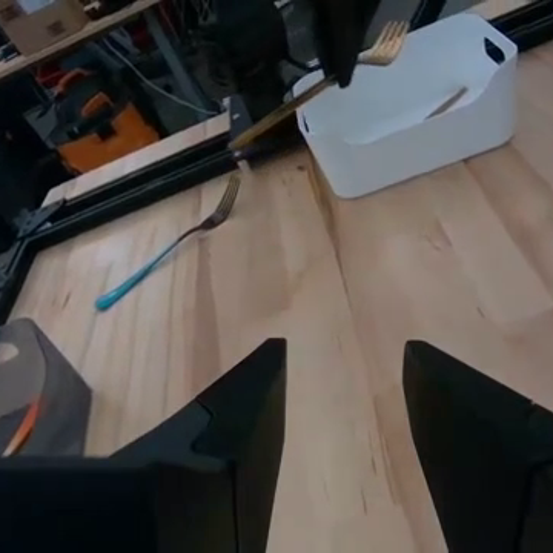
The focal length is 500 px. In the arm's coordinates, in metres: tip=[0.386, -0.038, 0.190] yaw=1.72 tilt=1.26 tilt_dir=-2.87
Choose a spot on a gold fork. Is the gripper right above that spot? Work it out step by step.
Gold fork: pixel (383, 54)
Going straight down, the gripper lands: below the image
Error right in the image ≈ 0.037 m
Error up in the image ≈ 0.369 m
Image right, in the arm's axes = (cos(yaw), sin(yaw)) = (cos(1.72), sin(1.72)) = (-0.149, 0.989)
Image up, in the arm's axes = (-sin(yaw), cos(yaw)) = (-0.989, -0.149)
Move = error right · image right + error up · image up = 0.037 · (-0.149, 0.989) + 0.369 · (-0.989, -0.149) = (-0.370, -0.018) m
New position = tip + move = (0.386, -0.038) + (-0.370, -0.018) = (0.016, -0.056) m
Distance to move = √((-0.370)² + (-0.018)²) = 0.370 m
Lined up (within 0.02 m)? 0.370 ≥ 0.02, so no
